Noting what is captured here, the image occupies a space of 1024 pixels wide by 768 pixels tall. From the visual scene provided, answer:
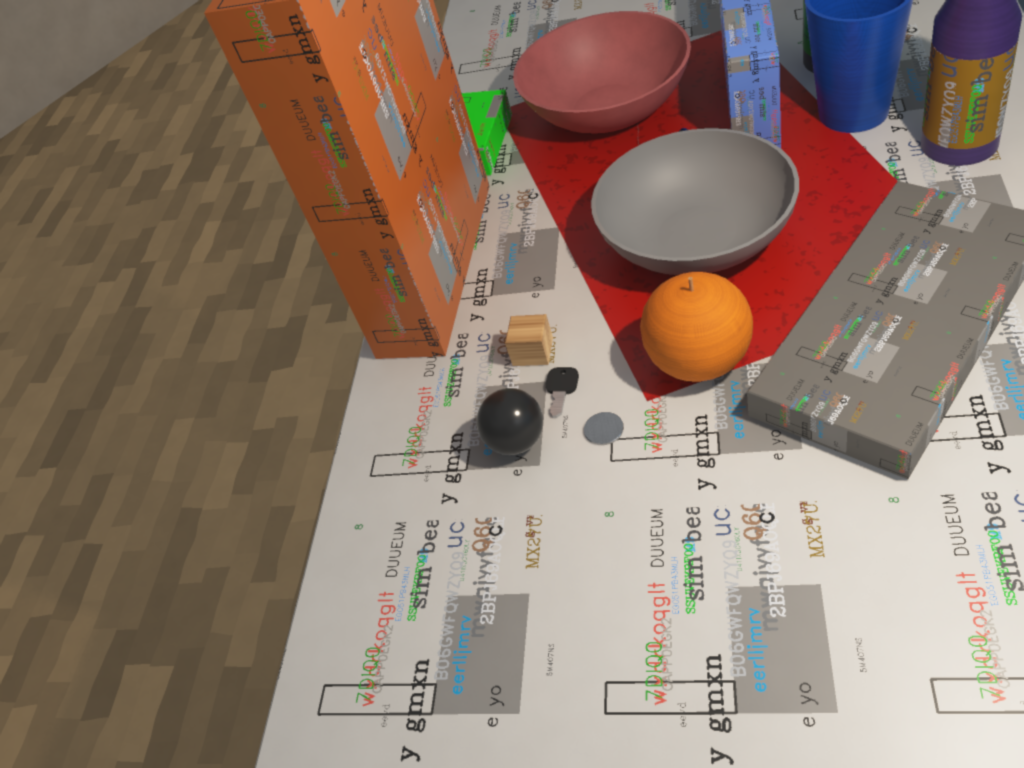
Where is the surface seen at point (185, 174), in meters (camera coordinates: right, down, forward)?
(-0.909, -0.583, 2.660)

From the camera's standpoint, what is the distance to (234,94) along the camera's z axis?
9.508ft

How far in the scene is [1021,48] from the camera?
76.9cm

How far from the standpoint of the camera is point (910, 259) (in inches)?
24.22

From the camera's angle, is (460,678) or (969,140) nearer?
(460,678)

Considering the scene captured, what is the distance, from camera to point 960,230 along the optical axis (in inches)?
24.48

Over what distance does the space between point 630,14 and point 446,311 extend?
0.351m

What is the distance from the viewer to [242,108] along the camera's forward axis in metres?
2.830

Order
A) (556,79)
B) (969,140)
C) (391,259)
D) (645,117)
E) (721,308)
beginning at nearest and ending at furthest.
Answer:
(721,308) → (391,259) → (969,140) → (645,117) → (556,79)

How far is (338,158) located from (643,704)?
0.351 metres

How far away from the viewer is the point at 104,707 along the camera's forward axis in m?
1.604

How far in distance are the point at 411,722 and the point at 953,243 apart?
1.465ft

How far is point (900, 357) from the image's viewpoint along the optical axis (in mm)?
567

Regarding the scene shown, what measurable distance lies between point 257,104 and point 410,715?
35.1 centimetres

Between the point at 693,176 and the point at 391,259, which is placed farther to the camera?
the point at 693,176

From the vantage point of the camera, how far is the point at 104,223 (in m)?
2.590

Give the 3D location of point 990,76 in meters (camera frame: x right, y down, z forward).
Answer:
(0.322, -0.207, 0.642)
